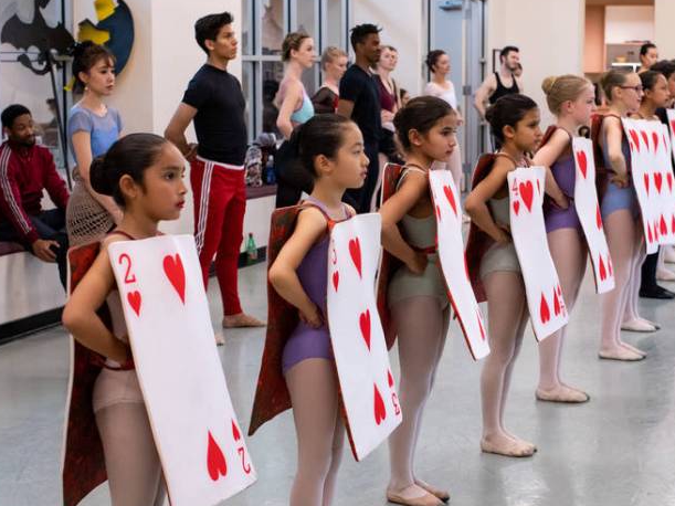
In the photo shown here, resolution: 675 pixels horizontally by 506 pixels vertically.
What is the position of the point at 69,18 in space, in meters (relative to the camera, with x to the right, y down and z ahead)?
(-1.59, -1.39, 8.02)

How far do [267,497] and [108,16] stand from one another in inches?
172

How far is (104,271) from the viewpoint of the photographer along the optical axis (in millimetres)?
2657

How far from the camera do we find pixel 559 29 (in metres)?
16.9

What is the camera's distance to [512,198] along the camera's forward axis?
4419mm

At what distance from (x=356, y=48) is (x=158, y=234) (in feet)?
16.4

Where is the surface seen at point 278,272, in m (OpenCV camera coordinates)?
(-0.14, 0.05, 3.19)

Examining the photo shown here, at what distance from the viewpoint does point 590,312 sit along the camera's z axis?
7.77 m

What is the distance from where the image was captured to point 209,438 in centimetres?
282

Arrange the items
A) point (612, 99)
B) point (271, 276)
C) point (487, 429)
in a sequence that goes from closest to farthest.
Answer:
point (271, 276), point (487, 429), point (612, 99)

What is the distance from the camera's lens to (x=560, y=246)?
5284mm

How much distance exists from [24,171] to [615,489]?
12.0ft

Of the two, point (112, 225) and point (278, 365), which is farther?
point (112, 225)

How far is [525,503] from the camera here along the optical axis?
13.7 ft

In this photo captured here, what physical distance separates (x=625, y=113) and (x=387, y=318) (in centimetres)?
288

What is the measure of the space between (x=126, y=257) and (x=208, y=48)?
3988mm

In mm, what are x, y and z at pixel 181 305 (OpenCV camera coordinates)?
(-323, 109, 2785)

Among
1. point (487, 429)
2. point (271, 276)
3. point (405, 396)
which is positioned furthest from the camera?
point (487, 429)

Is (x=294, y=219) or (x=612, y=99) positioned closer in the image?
(x=294, y=219)

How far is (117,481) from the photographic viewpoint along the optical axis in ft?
9.06

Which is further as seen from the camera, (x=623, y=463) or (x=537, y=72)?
(x=537, y=72)

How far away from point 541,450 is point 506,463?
0.23m

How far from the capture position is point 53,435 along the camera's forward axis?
503cm
